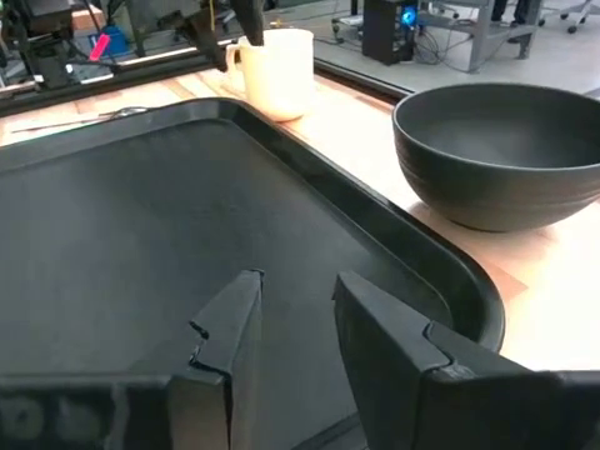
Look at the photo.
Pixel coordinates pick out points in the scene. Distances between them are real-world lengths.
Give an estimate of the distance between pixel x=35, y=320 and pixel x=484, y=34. About 3.379 m.
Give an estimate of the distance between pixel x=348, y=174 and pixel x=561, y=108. About 0.166 m.
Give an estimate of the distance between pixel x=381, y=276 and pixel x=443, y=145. About 0.143 m.
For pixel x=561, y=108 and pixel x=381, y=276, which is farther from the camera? Pixel x=561, y=108 sits farther back.
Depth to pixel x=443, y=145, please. Maybe 0.346 m.
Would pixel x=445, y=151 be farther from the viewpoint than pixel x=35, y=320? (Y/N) Y
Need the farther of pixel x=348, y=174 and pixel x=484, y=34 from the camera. Pixel x=484, y=34 is deeper.
